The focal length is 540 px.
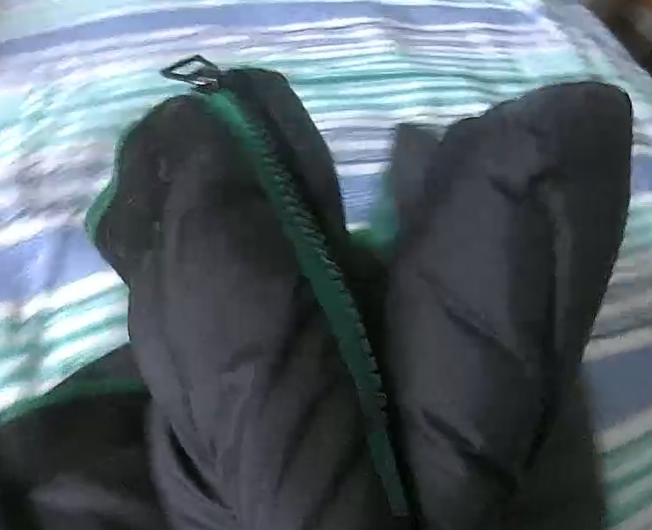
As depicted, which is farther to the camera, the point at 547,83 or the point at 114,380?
the point at 547,83

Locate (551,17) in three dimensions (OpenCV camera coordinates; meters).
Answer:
(0.329, -0.404, 0.734)

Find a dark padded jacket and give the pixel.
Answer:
(280, 342)

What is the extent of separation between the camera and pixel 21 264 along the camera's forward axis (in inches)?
13.18

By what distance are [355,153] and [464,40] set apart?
29.5 centimetres

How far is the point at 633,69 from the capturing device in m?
0.815

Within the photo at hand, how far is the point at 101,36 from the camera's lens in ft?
1.709

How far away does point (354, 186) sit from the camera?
45.0 centimetres

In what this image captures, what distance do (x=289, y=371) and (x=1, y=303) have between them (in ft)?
0.947

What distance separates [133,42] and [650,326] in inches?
22.41

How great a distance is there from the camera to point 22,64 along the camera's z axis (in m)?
0.473

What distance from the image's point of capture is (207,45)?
0.538 m

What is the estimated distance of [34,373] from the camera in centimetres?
29.4

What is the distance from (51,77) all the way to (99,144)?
133 millimetres

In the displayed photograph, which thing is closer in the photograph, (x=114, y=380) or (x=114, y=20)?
(x=114, y=380)

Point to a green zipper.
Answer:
(333, 290)

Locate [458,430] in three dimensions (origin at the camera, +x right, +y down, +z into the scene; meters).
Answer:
(0.028, 0.034, 0.108)

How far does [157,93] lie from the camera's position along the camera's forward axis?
46.8 cm

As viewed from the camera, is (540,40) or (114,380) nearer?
(114,380)
